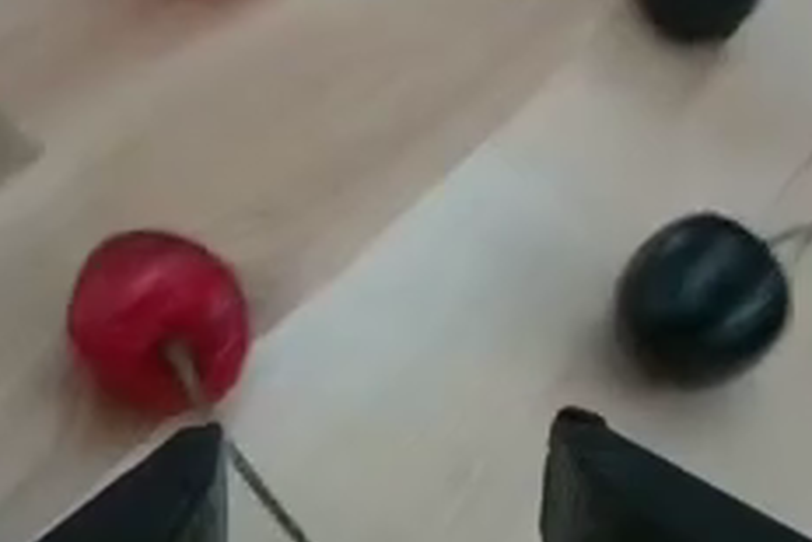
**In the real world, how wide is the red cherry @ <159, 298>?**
2.5 cm.

